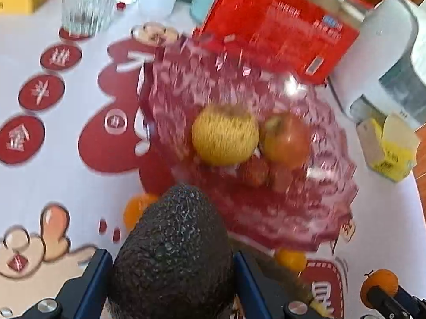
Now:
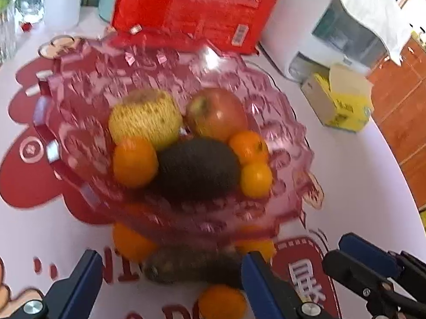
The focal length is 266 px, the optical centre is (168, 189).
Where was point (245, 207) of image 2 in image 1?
[293, 221]
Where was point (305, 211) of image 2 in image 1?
[338, 239]
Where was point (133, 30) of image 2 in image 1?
[226, 38]
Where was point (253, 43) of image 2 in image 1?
[323, 76]
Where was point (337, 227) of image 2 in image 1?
[361, 263]
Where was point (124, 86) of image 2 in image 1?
[209, 88]
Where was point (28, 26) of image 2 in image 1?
[123, 5]
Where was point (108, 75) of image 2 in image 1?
[196, 73]
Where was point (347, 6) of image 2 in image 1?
[415, 64]
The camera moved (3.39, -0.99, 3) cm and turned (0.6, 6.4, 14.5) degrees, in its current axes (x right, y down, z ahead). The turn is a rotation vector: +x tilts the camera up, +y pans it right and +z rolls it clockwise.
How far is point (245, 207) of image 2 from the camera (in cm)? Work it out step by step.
In image 1: (293, 221)
Lens distortion: too large to triangulate
Depth by eye ≈ 23.1 cm
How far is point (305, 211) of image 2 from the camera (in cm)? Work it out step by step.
In image 1: (338, 239)
Lens distortion: too large to triangulate
Depth by eye ≈ 30.4 cm
